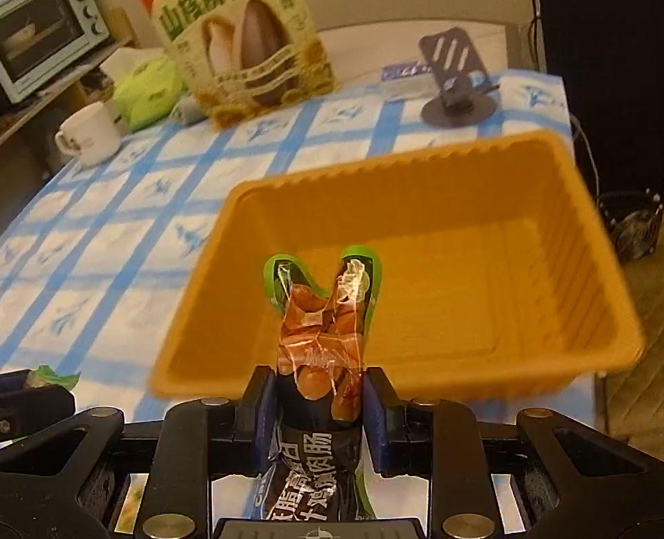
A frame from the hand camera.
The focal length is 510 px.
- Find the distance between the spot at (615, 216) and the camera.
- 68.0 cm
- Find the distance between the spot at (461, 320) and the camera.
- 34.7 cm
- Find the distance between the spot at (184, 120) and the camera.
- 74.9 cm
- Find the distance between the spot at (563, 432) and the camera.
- 8.1 cm
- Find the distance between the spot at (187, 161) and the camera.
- 67.3 cm
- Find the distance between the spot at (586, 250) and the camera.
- 28.0 cm
